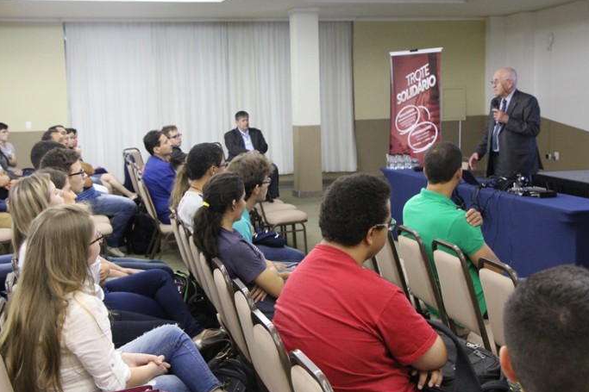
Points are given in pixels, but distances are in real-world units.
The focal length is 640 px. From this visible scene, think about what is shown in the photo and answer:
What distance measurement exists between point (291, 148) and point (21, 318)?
8.84m

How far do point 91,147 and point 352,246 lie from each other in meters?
8.65

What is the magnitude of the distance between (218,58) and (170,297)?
23.9ft

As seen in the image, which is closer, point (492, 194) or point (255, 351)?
point (255, 351)

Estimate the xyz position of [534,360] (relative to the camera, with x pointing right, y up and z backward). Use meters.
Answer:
(0.39, -0.27, -1.06)

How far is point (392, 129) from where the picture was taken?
25.8 feet

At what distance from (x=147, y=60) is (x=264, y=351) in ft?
28.7

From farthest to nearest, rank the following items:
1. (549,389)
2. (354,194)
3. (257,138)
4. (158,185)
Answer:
(257,138) > (158,185) > (354,194) > (549,389)

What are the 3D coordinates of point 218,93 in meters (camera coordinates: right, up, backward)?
(-1.23, 1.66, -10.36)

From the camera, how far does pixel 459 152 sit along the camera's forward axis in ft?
11.1

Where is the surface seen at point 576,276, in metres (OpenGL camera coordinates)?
(0.49, -0.14, -1.12)

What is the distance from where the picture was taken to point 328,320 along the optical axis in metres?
1.85

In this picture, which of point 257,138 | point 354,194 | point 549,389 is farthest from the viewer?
point 257,138

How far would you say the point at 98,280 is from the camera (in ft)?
11.0

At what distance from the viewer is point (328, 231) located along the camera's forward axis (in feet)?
6.62

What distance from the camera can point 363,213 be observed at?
2012 mm

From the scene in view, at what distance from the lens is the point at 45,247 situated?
2.15 metres

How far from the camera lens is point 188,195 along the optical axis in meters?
4.22

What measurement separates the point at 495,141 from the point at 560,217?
77.4 inches

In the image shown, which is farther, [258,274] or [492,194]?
[492,194]

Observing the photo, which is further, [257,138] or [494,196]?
[257,138]

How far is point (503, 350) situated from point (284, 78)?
9704 millimetres

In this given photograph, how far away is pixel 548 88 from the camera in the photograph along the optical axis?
33.3 ft
